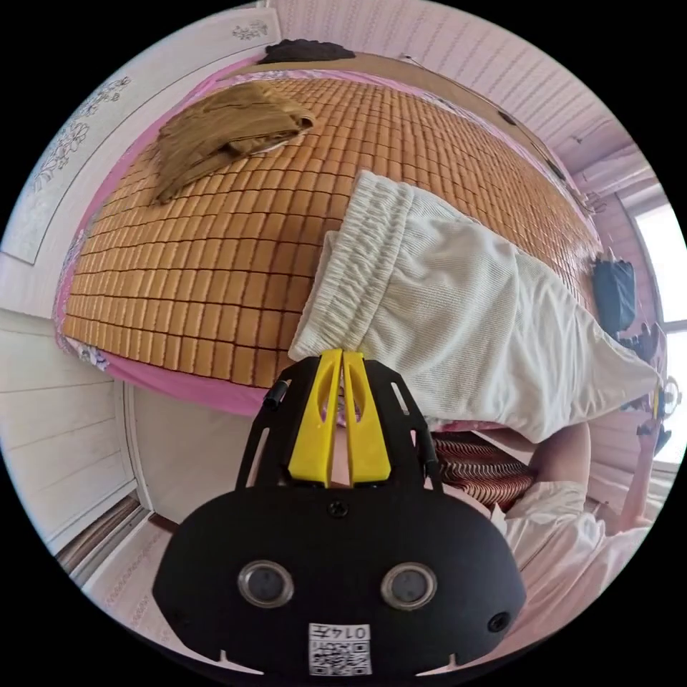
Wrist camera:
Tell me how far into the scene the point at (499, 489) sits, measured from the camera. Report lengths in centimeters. From where the picture was taken, the point at (499, 489) is about 25.1 cm away.
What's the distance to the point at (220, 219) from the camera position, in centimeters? From the lens, the point at (220, 219) is about 19.4 cm away.
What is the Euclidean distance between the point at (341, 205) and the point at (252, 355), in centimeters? The real-world distance between the point at (341, 205) and the point at (252, 355) is approximately 20.8 cm.
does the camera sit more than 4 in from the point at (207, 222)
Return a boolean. True
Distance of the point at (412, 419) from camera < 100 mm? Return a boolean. True
